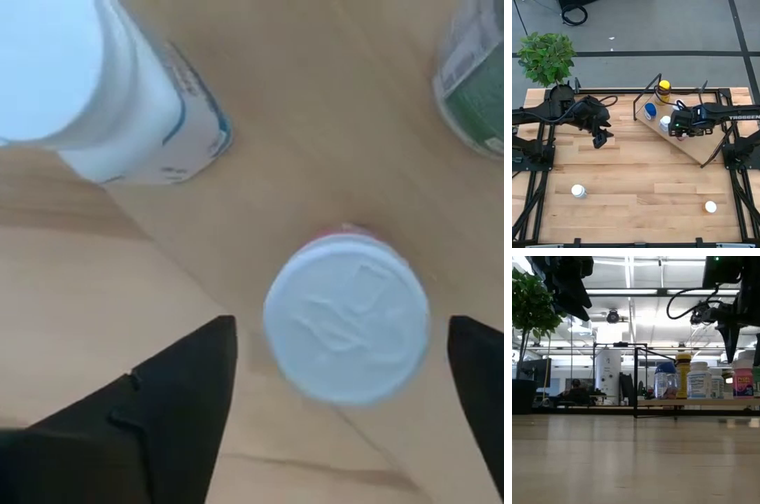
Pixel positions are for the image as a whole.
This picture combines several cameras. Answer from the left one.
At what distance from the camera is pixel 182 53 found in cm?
18.0

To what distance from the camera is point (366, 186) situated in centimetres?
17.1

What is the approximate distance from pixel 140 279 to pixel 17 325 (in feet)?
0.255

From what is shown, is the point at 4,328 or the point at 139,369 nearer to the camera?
the point at 139,369

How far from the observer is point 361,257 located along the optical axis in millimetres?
100

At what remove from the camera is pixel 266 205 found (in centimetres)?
18.0

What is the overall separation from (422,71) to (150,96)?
10.1cm

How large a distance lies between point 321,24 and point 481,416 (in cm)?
14.4

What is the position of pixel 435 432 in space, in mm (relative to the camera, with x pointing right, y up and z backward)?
(74, -73, -175)

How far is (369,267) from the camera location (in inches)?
3.95

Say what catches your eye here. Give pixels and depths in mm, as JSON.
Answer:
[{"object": "white-capped bottle", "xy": [346, 318], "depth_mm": 103}]

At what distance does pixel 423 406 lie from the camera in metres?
0.175

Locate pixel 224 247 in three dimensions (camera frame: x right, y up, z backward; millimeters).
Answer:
(-10, 2, -186)

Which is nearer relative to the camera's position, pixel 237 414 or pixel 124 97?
pixel 124 97

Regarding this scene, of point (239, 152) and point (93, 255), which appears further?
point (93, 255)

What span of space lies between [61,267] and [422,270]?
18.6 cm

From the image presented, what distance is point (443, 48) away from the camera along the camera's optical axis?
0.149 metres

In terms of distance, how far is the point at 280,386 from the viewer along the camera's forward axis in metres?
0.235
